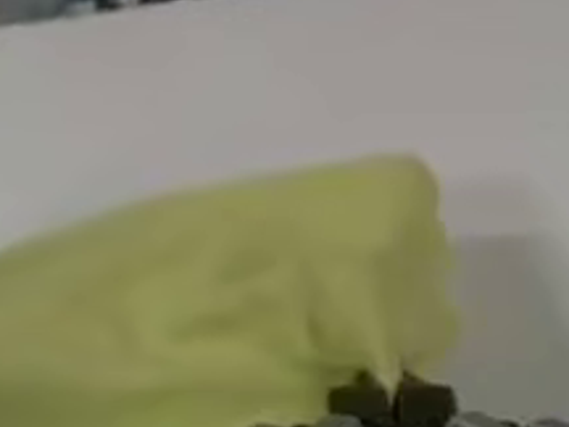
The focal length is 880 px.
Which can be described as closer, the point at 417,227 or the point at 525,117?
the point at 417,227

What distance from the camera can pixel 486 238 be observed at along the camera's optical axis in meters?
0.351

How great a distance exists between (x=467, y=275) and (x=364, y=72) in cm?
18.4

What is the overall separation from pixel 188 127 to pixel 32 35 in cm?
25.1

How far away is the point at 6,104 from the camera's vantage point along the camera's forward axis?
1.970 feet

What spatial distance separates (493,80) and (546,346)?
0.186m

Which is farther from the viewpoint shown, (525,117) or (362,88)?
(362,88)

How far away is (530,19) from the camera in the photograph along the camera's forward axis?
18.94 inches

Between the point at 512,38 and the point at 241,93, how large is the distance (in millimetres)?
159

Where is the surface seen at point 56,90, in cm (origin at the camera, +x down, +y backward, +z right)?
(-8.1, -59.5, -14.9)

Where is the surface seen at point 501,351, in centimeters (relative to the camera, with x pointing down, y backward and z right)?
(4.9, -30.3, 7.7)

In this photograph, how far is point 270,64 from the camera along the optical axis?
53.1 centimetres

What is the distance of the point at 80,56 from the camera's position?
0.630 m

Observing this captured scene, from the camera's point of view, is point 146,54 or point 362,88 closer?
point 362,88

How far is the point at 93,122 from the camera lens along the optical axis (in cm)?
54.0

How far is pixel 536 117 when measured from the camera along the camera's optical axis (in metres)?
0.407

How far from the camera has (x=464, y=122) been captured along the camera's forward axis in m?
0.421
